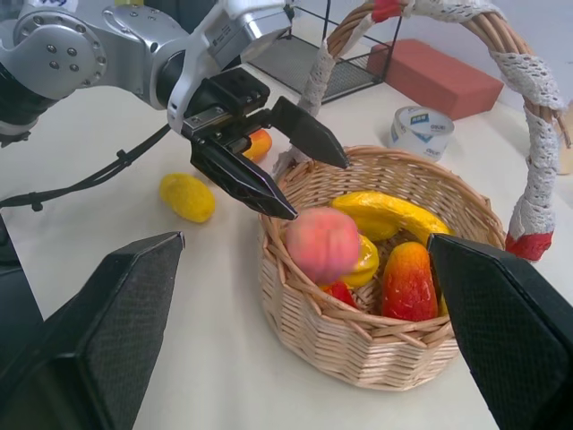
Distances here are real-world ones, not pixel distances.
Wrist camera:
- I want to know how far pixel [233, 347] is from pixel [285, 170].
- approximately 15.6 cm
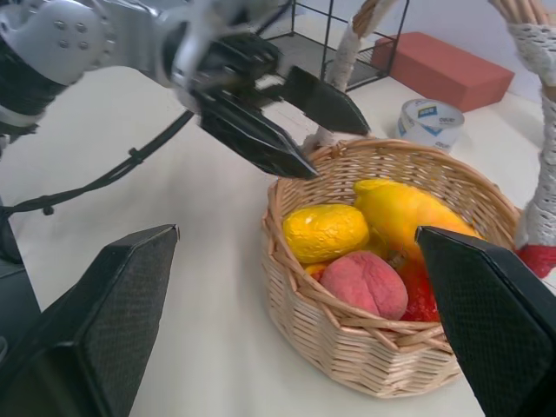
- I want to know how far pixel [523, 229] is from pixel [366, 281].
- approximately 9.5 cm
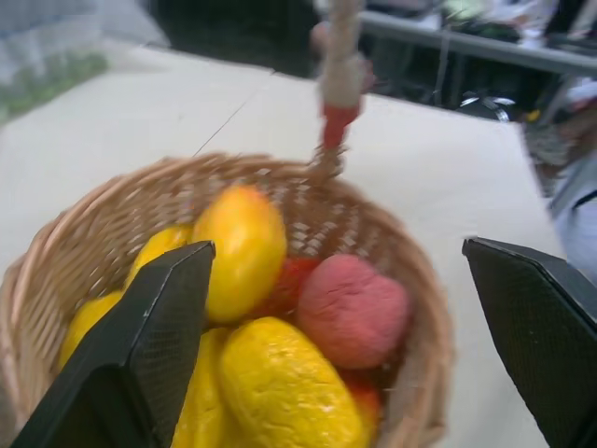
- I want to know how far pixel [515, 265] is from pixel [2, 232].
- approximately 34.0 cm
